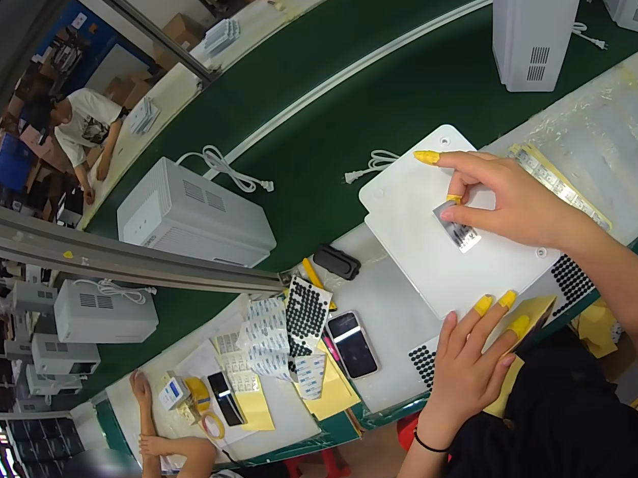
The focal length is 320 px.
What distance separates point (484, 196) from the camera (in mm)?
288

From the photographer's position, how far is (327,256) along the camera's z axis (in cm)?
69.7

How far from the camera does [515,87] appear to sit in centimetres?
58.7

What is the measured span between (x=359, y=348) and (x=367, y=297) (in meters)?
0.114

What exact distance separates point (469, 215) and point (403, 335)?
16.96 inches

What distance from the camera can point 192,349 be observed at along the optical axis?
860 millimetres

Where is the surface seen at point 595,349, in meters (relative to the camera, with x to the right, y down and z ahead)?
(1.073, 0.474, 0.828)

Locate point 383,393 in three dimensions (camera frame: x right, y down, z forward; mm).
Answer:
(130, 340, 618)

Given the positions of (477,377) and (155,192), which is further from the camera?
(155,192)

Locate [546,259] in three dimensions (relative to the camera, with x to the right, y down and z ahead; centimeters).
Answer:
(22.1, 2.3, 25.0)

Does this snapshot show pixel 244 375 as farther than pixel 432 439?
Yes

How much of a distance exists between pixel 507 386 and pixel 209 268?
0.627 m

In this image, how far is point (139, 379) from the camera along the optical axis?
0.923m

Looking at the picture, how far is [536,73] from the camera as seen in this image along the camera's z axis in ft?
1.689

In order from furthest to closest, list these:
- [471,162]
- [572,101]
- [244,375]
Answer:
[244,375] → [572,101] → [471,162]

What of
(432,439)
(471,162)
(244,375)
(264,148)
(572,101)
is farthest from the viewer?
(264,148)

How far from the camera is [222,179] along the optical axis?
0.866 metres

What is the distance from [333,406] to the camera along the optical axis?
658 millimetres

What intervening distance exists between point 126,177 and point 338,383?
3.960 feet

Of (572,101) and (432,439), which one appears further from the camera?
(572,101)

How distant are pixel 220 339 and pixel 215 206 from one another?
382mm

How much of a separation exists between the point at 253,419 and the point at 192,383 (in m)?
0.203

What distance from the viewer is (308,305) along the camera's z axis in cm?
72.1
